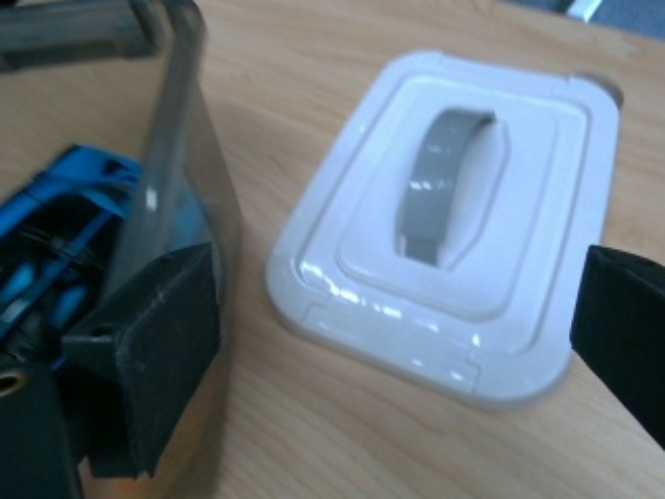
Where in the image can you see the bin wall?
(188, 175)

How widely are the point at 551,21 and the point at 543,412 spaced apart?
0.319 meters

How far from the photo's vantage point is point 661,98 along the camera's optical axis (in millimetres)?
305

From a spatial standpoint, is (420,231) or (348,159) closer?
(420,231)

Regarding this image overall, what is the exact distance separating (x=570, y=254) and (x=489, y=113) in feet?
0.317

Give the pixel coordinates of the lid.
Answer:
(451,219)

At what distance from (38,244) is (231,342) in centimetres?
11.7

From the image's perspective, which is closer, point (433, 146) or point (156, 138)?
point (156, 138)

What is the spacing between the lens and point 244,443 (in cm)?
21.9

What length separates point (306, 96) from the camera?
351 mm

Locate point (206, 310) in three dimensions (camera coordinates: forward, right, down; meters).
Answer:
(0.094, -0.026, 0.013)

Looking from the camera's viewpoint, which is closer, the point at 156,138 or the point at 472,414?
the point at 156,138

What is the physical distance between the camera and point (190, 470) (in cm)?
21.6

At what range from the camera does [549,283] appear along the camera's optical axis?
0.233 meters

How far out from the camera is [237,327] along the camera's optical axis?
0.830ft

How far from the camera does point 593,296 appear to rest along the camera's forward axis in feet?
0.297

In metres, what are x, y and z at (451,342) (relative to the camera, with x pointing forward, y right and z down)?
(0.224, 0.060, 0.046)

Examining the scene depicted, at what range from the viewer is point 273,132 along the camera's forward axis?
33.3cm

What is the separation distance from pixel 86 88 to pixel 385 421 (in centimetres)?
32.0
